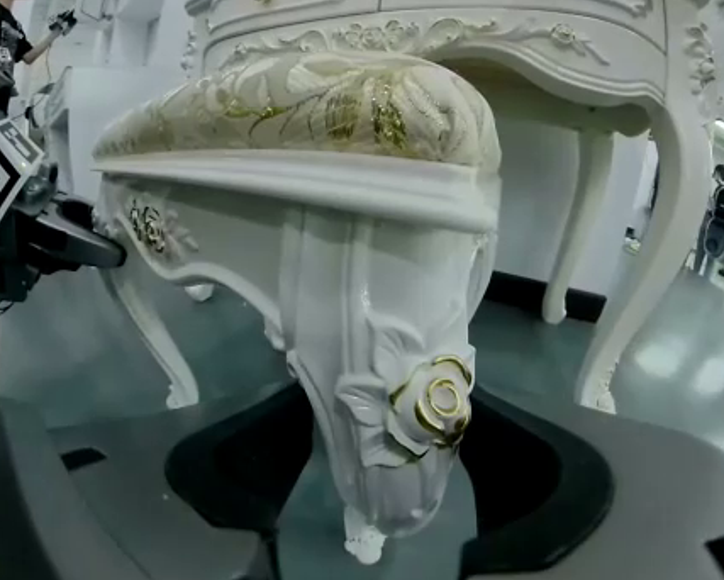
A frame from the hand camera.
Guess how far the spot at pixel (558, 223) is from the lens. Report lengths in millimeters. 601 millimeters.
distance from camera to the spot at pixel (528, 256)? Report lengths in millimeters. 692 millimeters.
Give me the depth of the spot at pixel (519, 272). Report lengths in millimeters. 727 millimeters.
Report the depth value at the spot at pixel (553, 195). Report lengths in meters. 0.574 meters.
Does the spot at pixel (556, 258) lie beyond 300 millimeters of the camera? Yes.
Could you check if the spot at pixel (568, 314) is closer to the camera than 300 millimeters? No.
